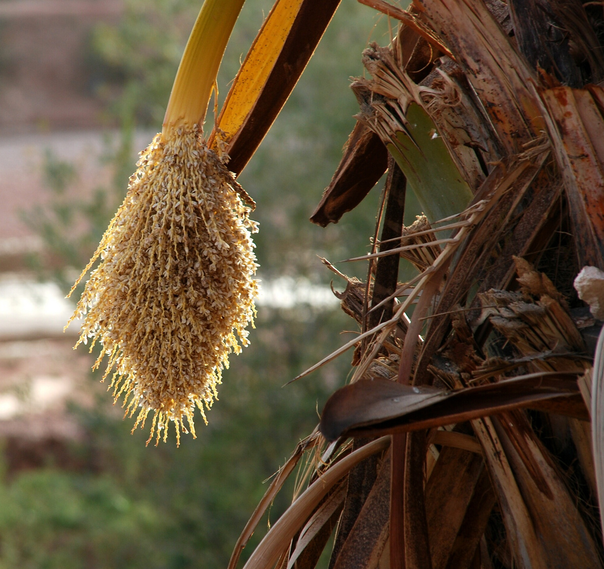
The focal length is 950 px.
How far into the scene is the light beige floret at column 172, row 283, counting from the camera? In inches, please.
37.5
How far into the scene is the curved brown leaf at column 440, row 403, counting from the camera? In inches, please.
31.5
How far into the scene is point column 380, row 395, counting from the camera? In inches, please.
31.7
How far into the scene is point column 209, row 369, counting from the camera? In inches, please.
39.3
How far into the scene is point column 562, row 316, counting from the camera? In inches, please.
33.4
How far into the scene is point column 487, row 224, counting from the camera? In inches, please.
37.1
